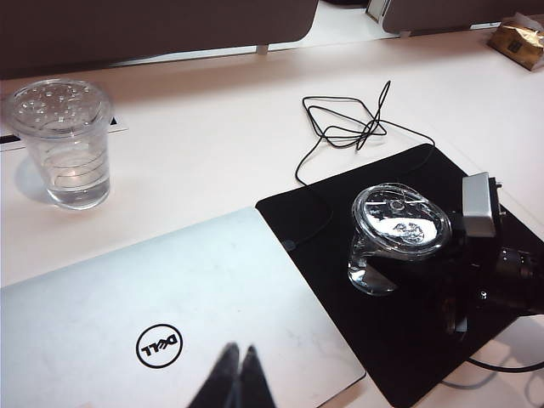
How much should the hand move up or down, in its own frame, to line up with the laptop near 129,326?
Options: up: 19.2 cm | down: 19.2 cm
down: 19.2 cm
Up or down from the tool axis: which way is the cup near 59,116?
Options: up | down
down
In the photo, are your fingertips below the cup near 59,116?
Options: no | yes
yes
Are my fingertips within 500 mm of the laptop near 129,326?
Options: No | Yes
Yes
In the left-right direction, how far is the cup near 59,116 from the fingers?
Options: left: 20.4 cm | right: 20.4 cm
left: 20.4 cm
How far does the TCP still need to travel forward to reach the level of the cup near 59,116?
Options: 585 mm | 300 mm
300 mm
